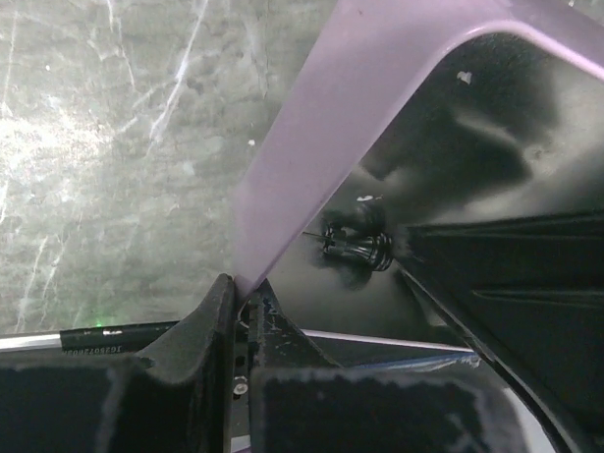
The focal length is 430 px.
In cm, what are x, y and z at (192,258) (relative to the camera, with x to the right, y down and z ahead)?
(-6.3, 1.8, 23.8)

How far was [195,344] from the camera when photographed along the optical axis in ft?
0.27

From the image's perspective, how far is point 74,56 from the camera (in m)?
0.17

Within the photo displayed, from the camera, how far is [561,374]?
0.13 metres

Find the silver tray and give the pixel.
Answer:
[292, 139]

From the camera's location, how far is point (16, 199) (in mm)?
190

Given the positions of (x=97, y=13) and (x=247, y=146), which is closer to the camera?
(x=97, y=13)

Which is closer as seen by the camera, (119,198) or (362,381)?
(362,381)

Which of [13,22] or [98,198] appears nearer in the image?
[13,22]

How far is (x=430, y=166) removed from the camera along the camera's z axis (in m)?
0.18

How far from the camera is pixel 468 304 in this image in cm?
14.9

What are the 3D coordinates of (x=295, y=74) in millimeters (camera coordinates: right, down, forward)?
(-4, -71, 197)

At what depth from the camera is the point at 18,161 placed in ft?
0.59

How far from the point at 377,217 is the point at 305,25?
0.09m

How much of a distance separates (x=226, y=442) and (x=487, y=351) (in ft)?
0.32

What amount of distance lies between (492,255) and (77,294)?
0.21m

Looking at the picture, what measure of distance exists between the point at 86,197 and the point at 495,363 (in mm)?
187

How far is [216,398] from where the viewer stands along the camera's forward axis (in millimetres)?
62
